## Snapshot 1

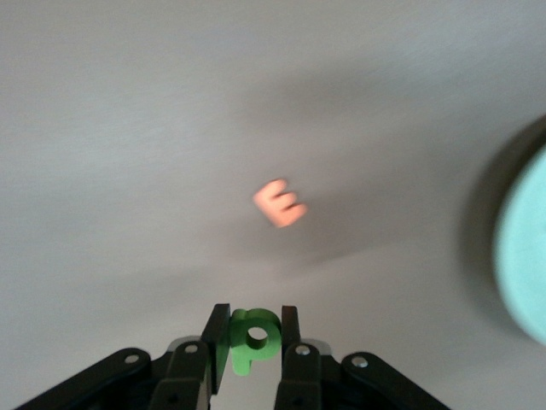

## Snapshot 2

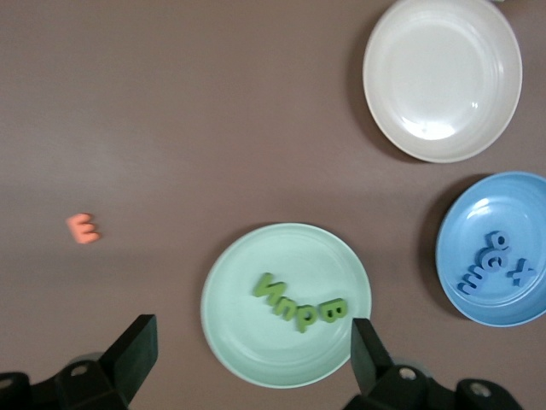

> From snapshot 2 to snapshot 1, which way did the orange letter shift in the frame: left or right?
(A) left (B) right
(B)
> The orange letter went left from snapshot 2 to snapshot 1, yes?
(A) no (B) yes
(A)
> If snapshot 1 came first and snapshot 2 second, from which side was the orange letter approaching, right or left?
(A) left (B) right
(B)
